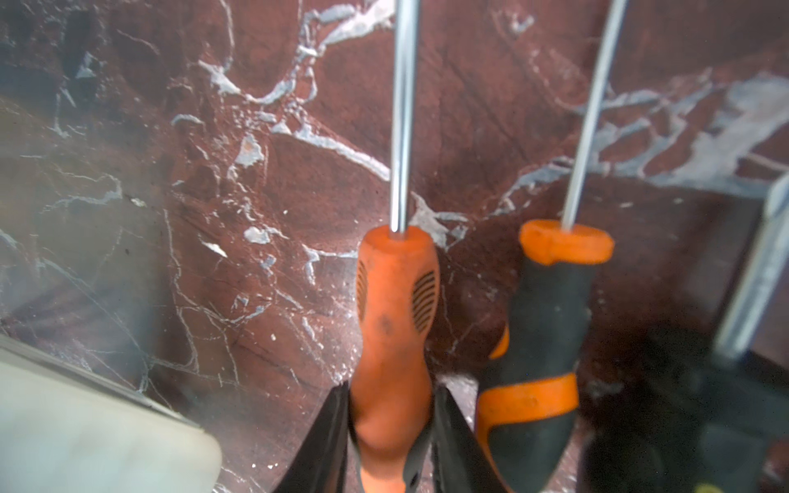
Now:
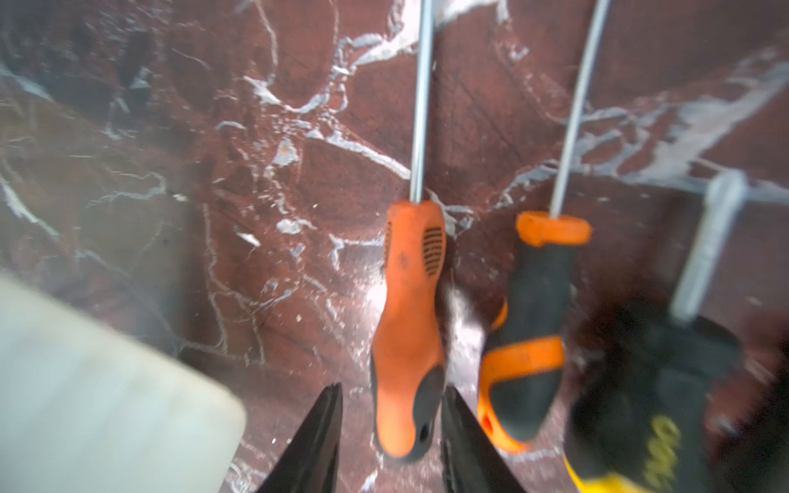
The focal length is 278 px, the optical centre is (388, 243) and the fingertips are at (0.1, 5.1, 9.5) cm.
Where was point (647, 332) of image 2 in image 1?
[685, 375]
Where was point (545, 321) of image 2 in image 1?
[555, 356]
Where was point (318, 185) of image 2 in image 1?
[288, 188]
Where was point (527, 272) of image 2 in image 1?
[533, 295]
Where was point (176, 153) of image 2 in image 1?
[130, 151]
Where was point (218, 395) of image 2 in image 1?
[188, 437]
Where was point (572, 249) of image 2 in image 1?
[589, 268]
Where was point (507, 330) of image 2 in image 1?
[509, 365]
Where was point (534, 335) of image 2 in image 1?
[541, 373]
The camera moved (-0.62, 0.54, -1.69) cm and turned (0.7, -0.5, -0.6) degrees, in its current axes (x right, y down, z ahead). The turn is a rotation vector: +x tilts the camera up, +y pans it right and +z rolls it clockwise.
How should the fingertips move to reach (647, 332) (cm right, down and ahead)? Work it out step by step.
In image 1: (685, 375)
Lens distortion: small
Corrected for the turn = (685, 375) rotated by (-0.7, 0.5, 0.6) degrees = (691, 384)
Disparity in y = 384 - 332 = 52 px
Pixels from centre = 384 - 243 = 141 px
Depth = (focal length * move down - pixels from centre * move ahead) / disparity = (278 * 0.54 - 141 * (-1.69)) / 52 = (150.12 - (-238.29)) / 52 = 388.41 / 52 = 7.5 cm
Right of the camera: about 7.0 cm
Down from the camera: about 2.2 cm
Offset = (right, down, depth) - fingertips = (7.0, 2.2, 7.5) - (0.1, 5.1, 9.5) = (6.9, -2.9, -2.0) cm
Would closing now pinch that exact spot? no
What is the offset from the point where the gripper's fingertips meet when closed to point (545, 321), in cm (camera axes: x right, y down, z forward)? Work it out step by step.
In image 1: (555, 356)
Lens distortion: small
Corrected for the turn = (555, 356) rotated by (-0.7, 0.5, 0.6) degrees = (558, 362)
Disparity in y = 362 - 321 = 41 px
Pixels from centre = 362 - 243 = 119 px
Depth = (focal length * move down - pixels from centre * move ahead) / disparity = (278 * 0.54 - 119 * (-1.69)) / 41 = (150.12 - (-201.11)) / 41 = 351.23 / 41 = 8.6 cm
Right of the camera = (x - centre x) * depth / focal length = (545 - 388) * 8.6 / 278 = 4.9 cm
Down from the camera = (y - centre y) * depth / focal length = (321 - 243) * 8.6 / 278 = 2.4 cm
Offset = (right, down, depth) - fingertips = (4.9, 2.4, 8.6) - (0.1, 5.1, 9.5) = (4.8, -2.7, -0.9) cm
Would closing now pinch that exact spot? no
